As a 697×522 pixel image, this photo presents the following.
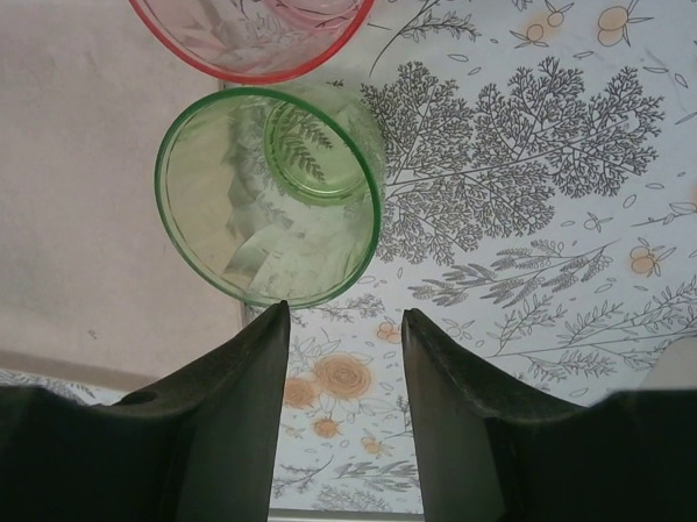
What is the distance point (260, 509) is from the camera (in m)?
0.100

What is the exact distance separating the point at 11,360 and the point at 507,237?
0.400 metres

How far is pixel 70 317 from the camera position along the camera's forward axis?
1.104 feet

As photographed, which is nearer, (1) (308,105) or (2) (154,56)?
(1) (308,105)

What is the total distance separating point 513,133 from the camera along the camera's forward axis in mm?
217

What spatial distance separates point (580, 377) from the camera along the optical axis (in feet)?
0.908

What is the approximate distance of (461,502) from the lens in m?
0.073

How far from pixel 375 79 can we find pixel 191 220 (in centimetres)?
11.0

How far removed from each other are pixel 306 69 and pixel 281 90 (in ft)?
0.036

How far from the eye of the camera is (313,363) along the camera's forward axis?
314 millimetres

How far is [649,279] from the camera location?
0.783 feet

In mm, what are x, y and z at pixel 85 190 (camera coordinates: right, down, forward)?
(-161, -43, 278)

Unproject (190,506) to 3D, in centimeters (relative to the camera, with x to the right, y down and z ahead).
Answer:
(-2.2, 3.5, 6.4)

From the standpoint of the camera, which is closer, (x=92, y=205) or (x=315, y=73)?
(x=315, y=73)

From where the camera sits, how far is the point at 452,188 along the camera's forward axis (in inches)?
9.29

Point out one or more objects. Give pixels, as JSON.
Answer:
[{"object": "green glass", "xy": [268, 195]}, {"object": "red-rimmed glass", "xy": [255, 27]}]

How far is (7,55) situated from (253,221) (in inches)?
6.73

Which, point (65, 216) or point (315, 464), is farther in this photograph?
point (315, 464)
